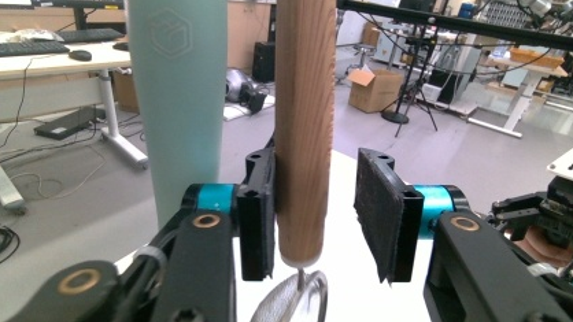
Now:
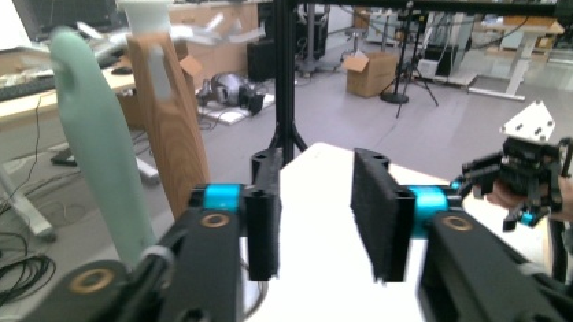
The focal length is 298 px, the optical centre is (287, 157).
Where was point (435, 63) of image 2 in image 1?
[438, 89]
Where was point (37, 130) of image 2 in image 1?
[22, 95]
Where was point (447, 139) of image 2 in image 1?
[444, 164]
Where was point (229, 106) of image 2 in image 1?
[229, 101]
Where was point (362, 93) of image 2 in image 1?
[364, 108]
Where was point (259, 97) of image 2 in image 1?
[261, 97]
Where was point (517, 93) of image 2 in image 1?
[514, 130]
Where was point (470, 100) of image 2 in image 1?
[469, 130]
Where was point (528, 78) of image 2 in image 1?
[525, 117]
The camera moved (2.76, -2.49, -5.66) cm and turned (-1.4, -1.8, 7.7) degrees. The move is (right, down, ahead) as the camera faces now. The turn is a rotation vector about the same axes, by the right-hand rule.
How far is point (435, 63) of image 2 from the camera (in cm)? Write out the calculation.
Same point in image 1: (438, 89)
Lens distortion: small
Without the rotation = (438, 89) rotated by (1.4, 1.8, -7.7) degrees = (440, 59)
Parallax in x = 440 − 435 = 5 px, too small to triangulate
Estimated depth ≈ 329.0 cm
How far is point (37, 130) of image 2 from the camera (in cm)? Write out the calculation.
Same point in image 1: (22, 95)
Lens distortion: small
Without the rotation = (22, 95) rotated by (1.4, 1.8, -7.7) degrees = (31, 124)
Parallax in x = 31 − 37 = -6 px, too small to triangulate
Estimated depth ≈ 153.4 cm
